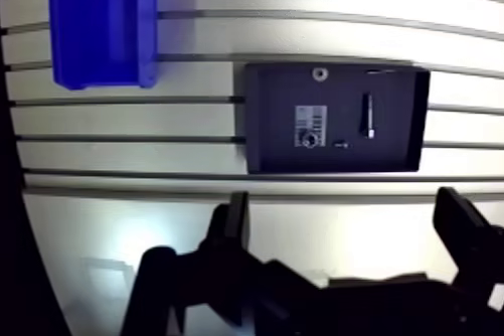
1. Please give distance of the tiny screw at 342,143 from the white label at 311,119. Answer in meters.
0.048m
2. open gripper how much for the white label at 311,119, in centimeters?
3.7cm
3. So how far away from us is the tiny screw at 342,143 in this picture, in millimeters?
458mm
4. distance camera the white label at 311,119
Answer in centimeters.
44.9cm
